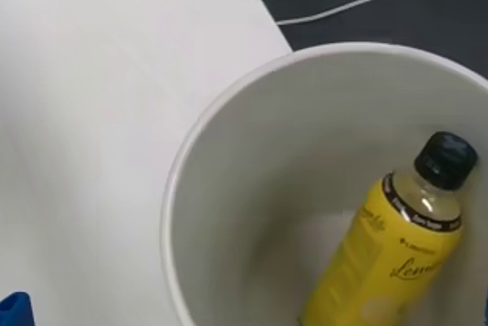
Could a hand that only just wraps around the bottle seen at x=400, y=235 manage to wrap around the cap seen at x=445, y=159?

yes

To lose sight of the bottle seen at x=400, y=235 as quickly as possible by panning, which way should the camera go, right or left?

left

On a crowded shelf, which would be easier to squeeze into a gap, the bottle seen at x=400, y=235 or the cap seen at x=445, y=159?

the cap

